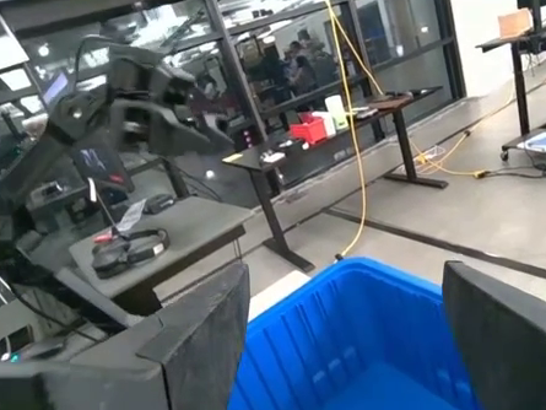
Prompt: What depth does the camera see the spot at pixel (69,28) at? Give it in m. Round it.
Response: approximately 3.4m

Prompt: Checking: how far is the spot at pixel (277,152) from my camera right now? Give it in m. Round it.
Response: approximately 2.6m

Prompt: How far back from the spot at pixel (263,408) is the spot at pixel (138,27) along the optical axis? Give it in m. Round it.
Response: approximately 3.1m

